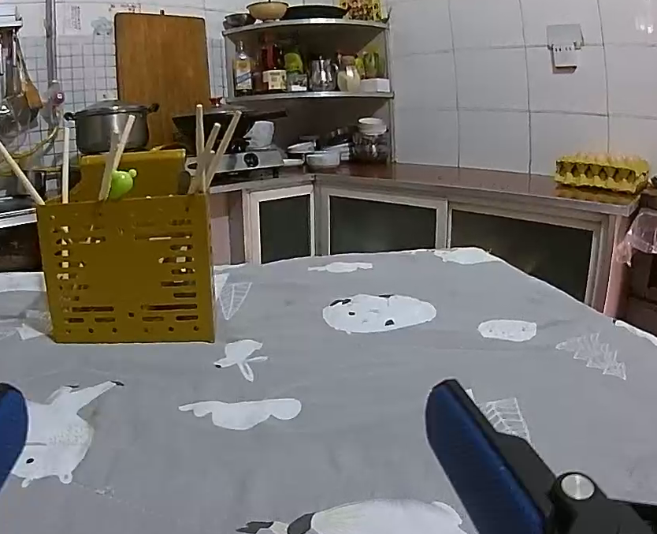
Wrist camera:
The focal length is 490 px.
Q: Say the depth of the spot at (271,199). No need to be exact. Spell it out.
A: One hundred sixty-three centimetres.
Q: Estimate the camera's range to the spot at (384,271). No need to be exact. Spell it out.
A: Fifty-nine centimetres.
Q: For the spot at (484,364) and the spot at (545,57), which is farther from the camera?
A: The spot at (545,57).
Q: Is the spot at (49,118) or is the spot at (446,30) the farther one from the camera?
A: The spot at (446,30).
